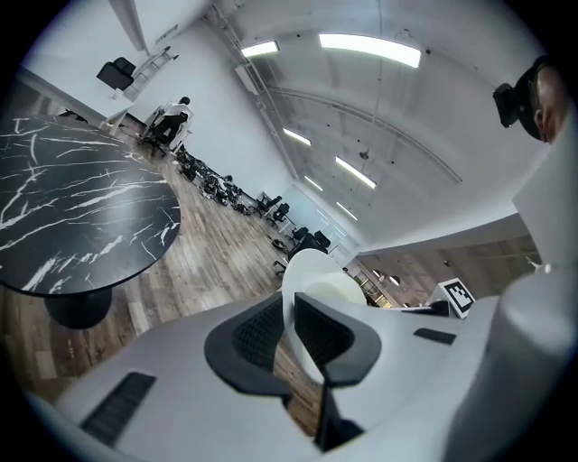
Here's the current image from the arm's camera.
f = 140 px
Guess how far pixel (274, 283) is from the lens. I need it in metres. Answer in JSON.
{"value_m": 2.18}

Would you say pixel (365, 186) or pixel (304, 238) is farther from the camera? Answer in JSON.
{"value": "pixel (365, 186)"}

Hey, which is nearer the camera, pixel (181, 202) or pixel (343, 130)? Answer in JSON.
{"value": "pixel (181, 202)"}

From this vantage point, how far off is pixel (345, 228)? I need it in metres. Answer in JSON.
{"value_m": 5.85}

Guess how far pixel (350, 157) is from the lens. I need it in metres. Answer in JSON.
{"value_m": 3.92}

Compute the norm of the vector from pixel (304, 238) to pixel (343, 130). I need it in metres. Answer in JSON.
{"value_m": 3.22}

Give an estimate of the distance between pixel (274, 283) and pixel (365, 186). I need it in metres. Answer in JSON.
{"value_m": 4.67}

